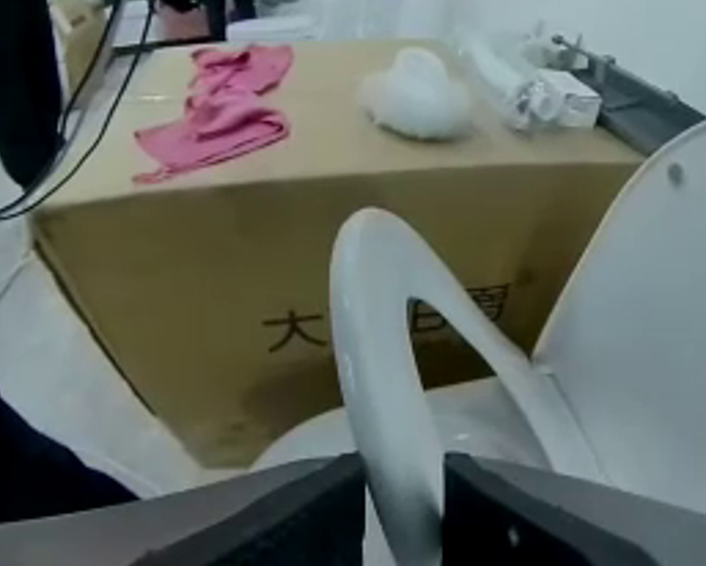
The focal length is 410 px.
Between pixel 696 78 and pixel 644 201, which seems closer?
pixel 644 201

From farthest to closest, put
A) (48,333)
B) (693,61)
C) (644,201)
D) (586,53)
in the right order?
(48,333)
(586,53)
(693,61)
(644,201)

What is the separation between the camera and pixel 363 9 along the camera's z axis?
1474 mm

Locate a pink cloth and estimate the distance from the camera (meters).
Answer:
(223, 103), 0.493 meters

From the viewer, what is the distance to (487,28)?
933 mm

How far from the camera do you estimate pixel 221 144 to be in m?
0.429

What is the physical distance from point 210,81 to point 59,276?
1.138ft

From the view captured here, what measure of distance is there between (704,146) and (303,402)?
0.613m

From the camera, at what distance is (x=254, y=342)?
0.538 metres

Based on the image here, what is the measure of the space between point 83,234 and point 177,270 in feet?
0.337

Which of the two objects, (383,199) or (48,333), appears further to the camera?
(48,333)

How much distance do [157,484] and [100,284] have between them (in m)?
0.563

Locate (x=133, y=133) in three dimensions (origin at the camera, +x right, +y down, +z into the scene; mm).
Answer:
(-265, -174, 452)

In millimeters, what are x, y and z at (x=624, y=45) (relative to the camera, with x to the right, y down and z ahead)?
(423, -375, 510)

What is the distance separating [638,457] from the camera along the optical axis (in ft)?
1.063

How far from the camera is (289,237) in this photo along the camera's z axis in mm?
429

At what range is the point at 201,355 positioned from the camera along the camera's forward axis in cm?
54.5

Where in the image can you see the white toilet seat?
(374,344)

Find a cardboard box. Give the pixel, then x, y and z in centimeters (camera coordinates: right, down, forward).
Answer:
[245, 287], at (-12.2, 0.5, 46.9)

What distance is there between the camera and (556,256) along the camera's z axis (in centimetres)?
51.2
